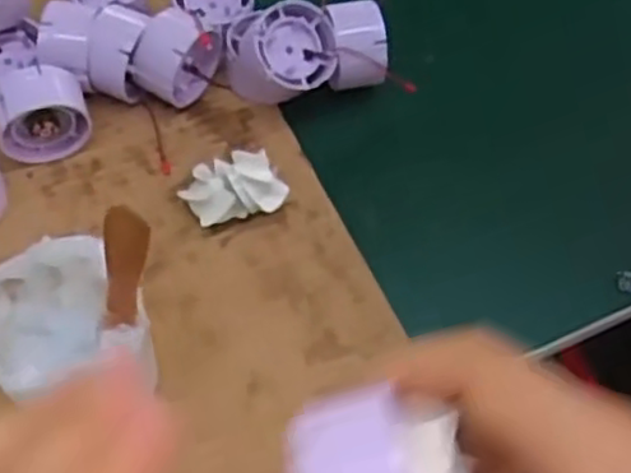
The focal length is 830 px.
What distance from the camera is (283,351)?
39.0 centimetres

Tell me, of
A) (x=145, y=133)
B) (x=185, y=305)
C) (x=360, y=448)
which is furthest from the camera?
(x=145, y=133)

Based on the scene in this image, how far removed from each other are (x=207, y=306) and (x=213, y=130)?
0.10 meters

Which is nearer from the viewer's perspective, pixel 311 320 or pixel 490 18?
pixel 311 320

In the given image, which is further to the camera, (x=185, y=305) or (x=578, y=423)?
(x=185, y=305)

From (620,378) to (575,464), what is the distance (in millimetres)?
468

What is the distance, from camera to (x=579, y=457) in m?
0.21

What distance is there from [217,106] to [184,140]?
0.03 metres

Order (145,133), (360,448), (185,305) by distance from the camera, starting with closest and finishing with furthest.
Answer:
(360,448)
(185,305)
(145,133)

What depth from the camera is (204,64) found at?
17.87 inches

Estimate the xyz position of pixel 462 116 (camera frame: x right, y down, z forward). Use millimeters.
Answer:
(84, -69, 480)

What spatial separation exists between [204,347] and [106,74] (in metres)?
0.15

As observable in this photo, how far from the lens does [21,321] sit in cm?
36.0

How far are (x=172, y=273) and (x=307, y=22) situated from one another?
0.15 meters

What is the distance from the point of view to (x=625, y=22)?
49.9cm

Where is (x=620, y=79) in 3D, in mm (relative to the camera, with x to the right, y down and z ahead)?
(183, -94, 506)

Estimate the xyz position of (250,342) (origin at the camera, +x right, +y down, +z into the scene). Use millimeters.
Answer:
(-31, 50, 391)

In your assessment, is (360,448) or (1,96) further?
(1,96)

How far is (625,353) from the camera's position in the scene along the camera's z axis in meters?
0.64

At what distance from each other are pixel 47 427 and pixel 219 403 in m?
0.17

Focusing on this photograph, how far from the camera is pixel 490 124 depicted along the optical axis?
1.595 ft

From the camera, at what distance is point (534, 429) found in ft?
0.72

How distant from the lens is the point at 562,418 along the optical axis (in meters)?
0.22
